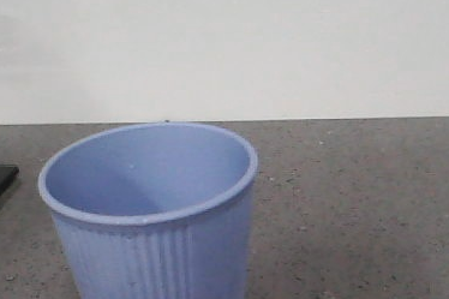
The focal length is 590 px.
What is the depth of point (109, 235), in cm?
19.1
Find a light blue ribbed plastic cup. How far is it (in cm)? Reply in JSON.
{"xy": [147, 199], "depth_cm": 26.6}
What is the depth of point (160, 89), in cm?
53.0
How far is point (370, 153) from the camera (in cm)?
45.1
